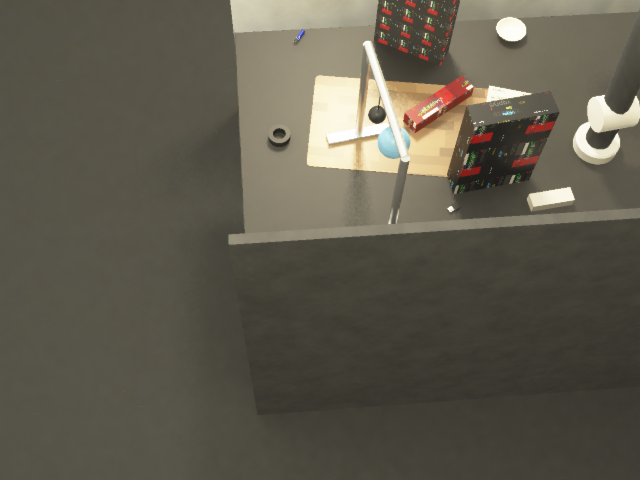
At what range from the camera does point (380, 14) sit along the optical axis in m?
2.22

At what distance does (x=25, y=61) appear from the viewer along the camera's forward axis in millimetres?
3037

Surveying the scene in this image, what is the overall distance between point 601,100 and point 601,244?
51.1cm

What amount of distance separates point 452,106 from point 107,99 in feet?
4.29

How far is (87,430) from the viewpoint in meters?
2.47

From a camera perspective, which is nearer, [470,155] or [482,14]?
[470,155]

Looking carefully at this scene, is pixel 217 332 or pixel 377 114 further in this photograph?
pixel 217 332

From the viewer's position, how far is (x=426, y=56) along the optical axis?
2277mm

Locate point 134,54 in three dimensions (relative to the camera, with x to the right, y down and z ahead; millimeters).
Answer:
(-647, -647, 3059)

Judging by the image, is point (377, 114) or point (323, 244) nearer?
point (323, 244)

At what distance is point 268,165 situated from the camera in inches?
84.22

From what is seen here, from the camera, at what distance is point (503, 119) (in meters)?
1.86

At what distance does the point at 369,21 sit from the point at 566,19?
1.871 feet

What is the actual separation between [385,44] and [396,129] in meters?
0.62

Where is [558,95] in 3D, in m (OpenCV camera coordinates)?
(0.612, -0.371, 2.249)

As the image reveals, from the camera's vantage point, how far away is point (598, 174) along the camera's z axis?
2145mm

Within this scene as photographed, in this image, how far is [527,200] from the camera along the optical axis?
210.7 centimetres
